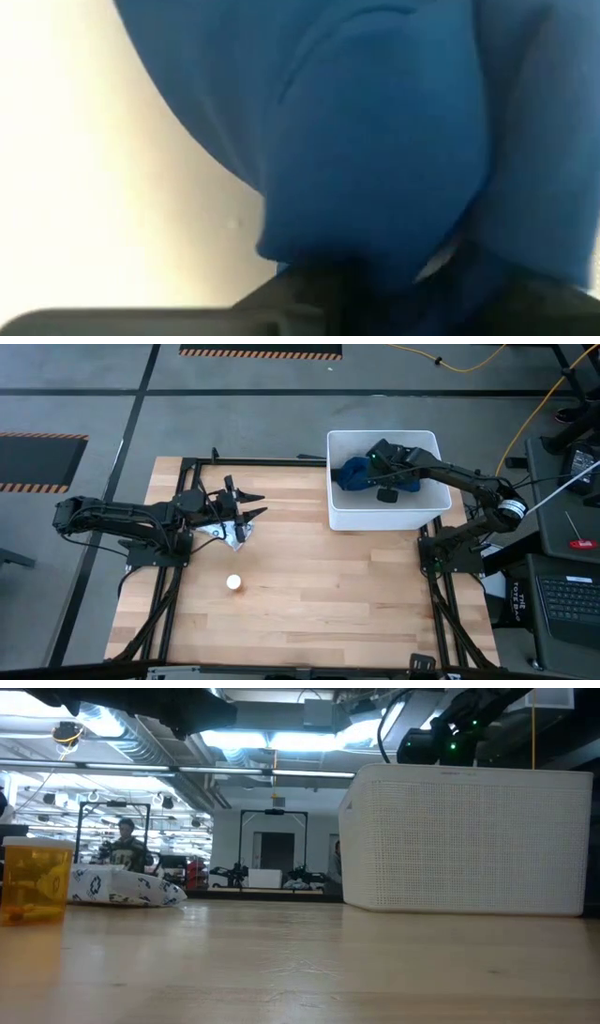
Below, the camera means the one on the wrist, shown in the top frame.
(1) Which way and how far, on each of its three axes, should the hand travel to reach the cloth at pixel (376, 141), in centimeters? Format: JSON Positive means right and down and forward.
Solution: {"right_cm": -0.4, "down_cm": -3.0, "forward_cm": -0.4}
